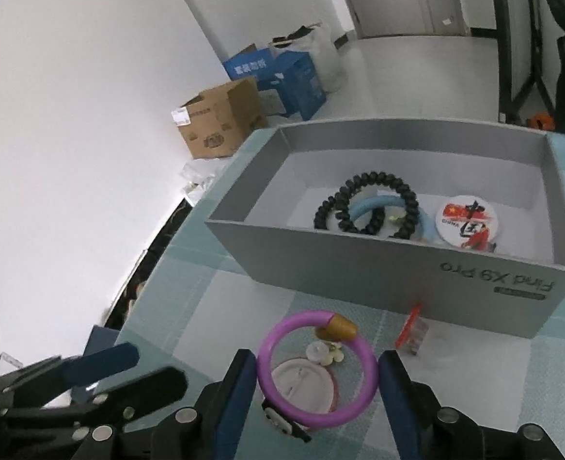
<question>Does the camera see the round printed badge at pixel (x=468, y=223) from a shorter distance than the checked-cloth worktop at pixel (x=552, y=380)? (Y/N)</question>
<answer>N.</answer>
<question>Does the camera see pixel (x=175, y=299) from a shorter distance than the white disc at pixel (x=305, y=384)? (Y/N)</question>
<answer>N.</answer>
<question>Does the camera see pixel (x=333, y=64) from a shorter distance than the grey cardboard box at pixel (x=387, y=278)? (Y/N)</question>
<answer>N.</answer>
